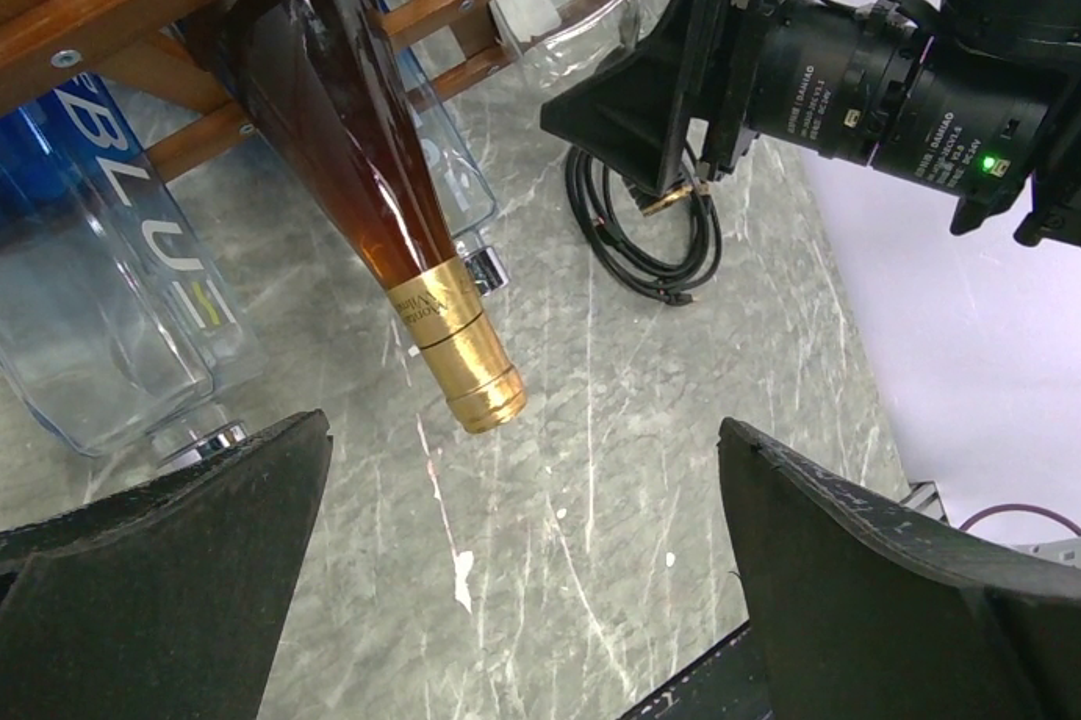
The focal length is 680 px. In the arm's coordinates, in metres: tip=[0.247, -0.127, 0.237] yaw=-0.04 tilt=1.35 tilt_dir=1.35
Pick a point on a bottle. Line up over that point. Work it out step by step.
Bottle: pixel (36, 207)
Spot straight below the gripper: (229, 534)
Gap right in the image ≈ -0.101 m
Gap up in the image ≈ 0.081 m
Image right, in the arm's axes = (cos(yaw), sin(yaw)) = (cos(-0.04), sin(-0.04)) = (0.999, -0.040)
Image up, in the arm's axes = (-sin(yaw), cos(yaw)) = (0.040, 0.999)
Move = gap right · image right + gap up · image up = -0.101 · (0.999, -0.040) + 0.081 · (0.040, 0.999) = (-0.098, 0.085) m
New position = tip + move = (0.247, -0.127) + (-0.098, 0.085) = (0.149, -0.042) m
Distance to move = √((-0.098)² + 0.085²) = 0.130 m
Lined up before the move (within 0.02 m)? 0.130 ≥ 0.02, so no
